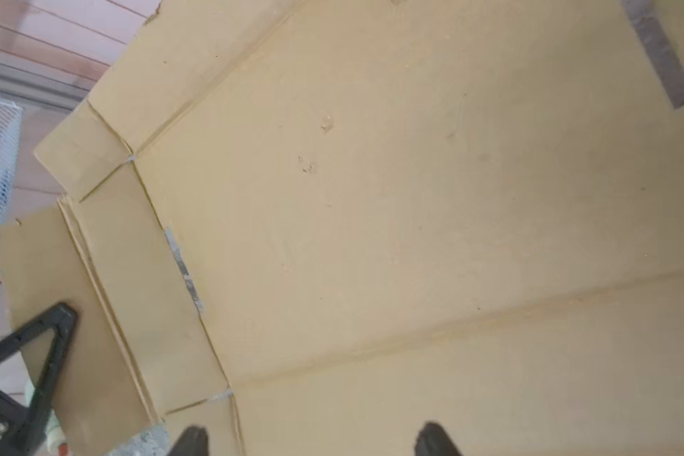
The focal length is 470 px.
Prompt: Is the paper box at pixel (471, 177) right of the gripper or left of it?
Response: I'm going with right.

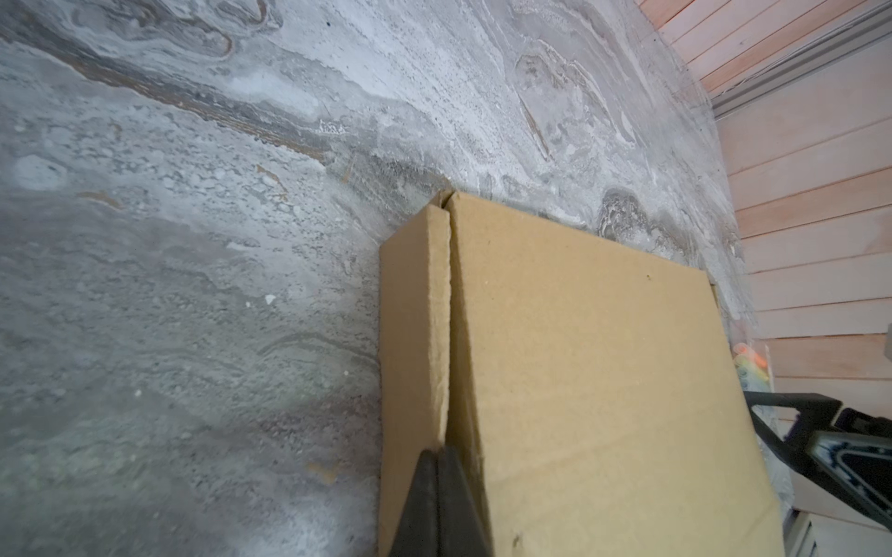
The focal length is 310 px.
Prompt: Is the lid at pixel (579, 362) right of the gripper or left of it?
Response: I'm going with right.

